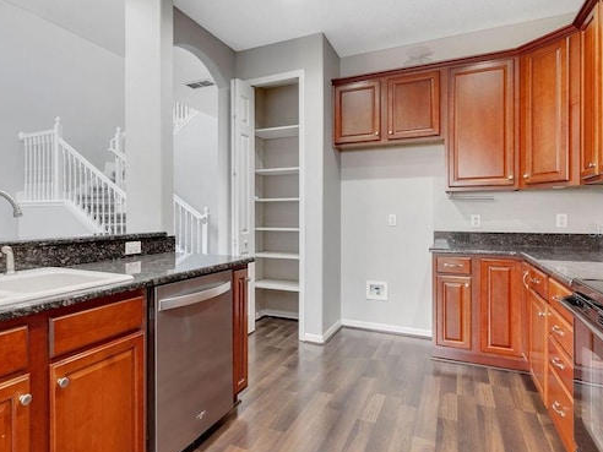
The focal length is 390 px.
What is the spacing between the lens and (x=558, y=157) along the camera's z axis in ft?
9.81

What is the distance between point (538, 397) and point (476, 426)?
66cm

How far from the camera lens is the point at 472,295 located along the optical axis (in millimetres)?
3107

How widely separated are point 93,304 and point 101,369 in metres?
0.25

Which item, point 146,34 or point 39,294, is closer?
point 39,294

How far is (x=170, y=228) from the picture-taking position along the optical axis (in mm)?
2682

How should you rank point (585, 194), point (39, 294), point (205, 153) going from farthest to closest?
point (205, 153)
point (585, 194)
point (39, 294)

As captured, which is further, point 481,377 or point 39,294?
point 481,377

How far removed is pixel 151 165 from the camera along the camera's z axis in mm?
2611

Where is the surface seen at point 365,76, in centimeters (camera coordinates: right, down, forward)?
(58, -138, 372)

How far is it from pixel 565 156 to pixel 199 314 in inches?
108

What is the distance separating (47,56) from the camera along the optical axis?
5.39 metres

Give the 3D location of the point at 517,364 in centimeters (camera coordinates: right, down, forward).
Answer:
(156, 101, 300)

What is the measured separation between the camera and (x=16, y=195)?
16.8 feet

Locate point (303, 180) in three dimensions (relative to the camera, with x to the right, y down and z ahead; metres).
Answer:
(0.01, -0.42, 3.68)

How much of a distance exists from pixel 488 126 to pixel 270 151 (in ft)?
7.11

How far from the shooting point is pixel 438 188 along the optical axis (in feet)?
12.3

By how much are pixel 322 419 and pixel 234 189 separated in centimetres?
223

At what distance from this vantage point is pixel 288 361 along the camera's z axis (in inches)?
124

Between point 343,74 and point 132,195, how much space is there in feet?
8.34

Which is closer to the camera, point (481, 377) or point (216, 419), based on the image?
point (216, 419)

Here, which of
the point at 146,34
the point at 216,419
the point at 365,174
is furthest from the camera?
the point at 365,174

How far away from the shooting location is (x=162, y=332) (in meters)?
1.65
